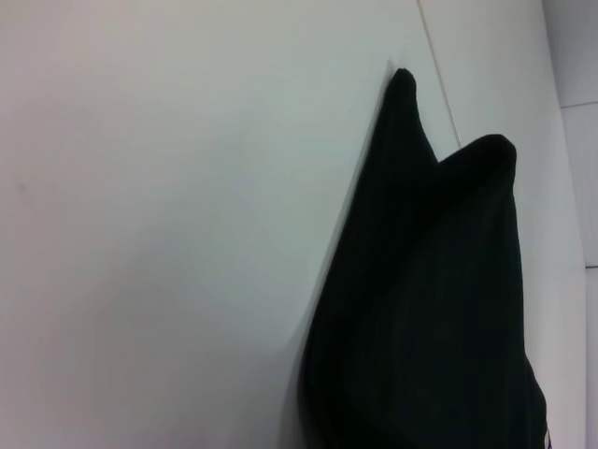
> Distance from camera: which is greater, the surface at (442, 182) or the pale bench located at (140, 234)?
surface at (442, 182)
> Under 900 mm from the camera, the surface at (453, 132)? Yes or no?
Yes
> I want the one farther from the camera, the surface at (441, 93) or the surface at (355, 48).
surface at (441, 93)
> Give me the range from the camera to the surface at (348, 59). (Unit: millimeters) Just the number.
236
